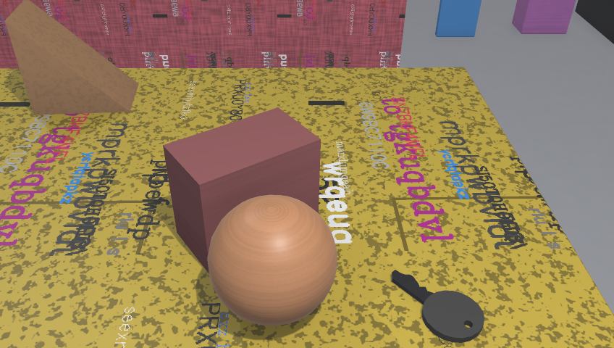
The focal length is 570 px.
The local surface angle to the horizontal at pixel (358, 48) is 90 deg.
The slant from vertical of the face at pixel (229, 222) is 52 deg.
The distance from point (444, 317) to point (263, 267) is 4 inches.
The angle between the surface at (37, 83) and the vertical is 0 deg.
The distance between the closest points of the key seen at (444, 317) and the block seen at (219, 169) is 2 inches.
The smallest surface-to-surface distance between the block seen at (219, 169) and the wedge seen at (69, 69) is 5 inches.
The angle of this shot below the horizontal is 36 deg.
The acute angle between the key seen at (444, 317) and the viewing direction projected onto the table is 62 deg.
